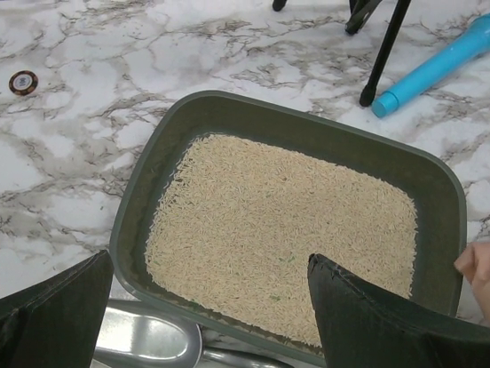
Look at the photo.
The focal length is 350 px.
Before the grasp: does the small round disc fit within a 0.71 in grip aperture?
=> No.
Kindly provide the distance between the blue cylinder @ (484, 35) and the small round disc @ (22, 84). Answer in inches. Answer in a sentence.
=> The distance of the blue cylinder @ (484, 35) from the small round disc @ (22, 84) is about 25.3 in.
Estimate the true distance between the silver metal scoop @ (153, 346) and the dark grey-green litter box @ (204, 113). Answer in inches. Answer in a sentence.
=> The segment joining the silver metal scoop @ (153, 346) and the dark grey-green litter box @ (204, 113) has a length of 11.1 in.
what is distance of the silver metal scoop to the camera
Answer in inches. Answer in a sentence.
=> The distance between the camera and the silver metal scoop comes out to 15.2 in.
